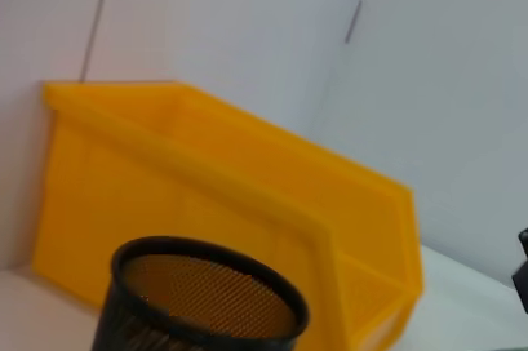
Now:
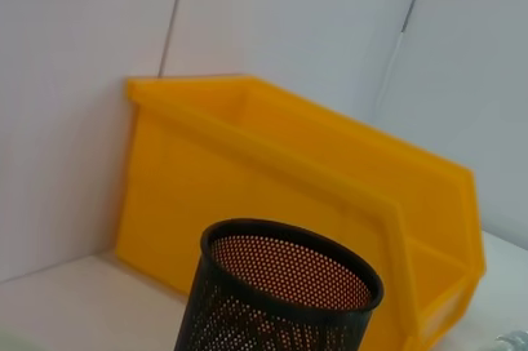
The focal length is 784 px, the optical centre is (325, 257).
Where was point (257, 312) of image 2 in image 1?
[174, 343]
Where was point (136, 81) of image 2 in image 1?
[54, 86]
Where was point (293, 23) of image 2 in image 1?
[230, 31]
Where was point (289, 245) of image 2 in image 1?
[213, 265]
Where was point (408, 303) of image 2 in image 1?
[340, 327]
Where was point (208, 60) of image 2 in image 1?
[137, 65]
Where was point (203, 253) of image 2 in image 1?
[113, 276]
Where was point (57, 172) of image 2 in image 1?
out of view
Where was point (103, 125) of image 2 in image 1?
[19, 132]
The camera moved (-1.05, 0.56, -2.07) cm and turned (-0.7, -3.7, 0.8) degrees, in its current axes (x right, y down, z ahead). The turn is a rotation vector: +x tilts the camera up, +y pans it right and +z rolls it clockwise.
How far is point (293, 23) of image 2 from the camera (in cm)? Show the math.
In image 1: (230, 31)
Lens distortion: small
With the camera's turn undone = (230, 31) rotated by (0.7, 3.7, -0.8) degrees = (278, 23)
Parallax in x = 278 - 293 = -15 px
Pixels from centre = 278 - 325 = -47 px
Depth = (focal length * move right - pixels from centre * move ahead) / parallax = (784 * (-1.05) - (-47) * (-2.07)) / (-15) = (-823.2 - 97.29) / (-15) = -920.49 / (-15) = 61.4 cm
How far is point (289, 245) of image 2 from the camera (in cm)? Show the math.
In image 1: (213, 265)
Lens distortion: small
With the camera's turn undone = (213, 265) rotated by (0.7, 3.7, -0.8) degrees = (264, 257)
Parallax in x = 264 - 289 = -25 px
Pixels from centre = 264 - 325 = -61 px
Depth = (focal length * move right - pixels from centre * move ahead) / parallax = (784 * (-1.05) - (-61) * (-2.07)) / (-25) = (-823.2 - 126.27) / (-25) = -949.47 / (-25) = 38.0 cm
